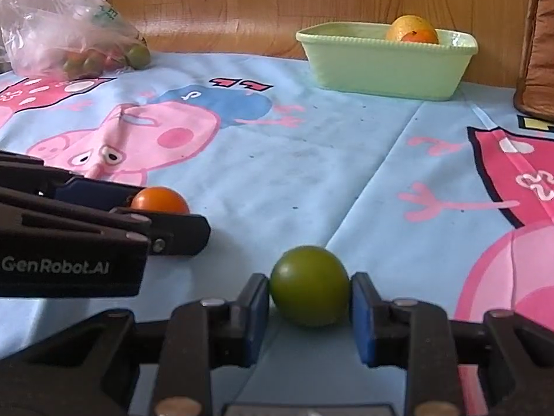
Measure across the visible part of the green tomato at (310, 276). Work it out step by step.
Actual size: about 2.6 cm
Opposite edges: (310, 245), (310, 328)
Apparent size = 328 - 245 = 83 px
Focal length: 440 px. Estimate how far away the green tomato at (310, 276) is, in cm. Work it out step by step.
Depth = focal length * actual size / apparent size = 440 * 2.6 / 83 = 13.8 cm
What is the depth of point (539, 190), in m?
0.224
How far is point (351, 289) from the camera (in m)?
0.135
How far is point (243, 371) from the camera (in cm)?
13.5
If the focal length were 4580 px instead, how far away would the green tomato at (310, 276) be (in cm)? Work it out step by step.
Depth = focal length * actual size / apparent size = 4580 * 2.6 / 83 = 143.5 cm
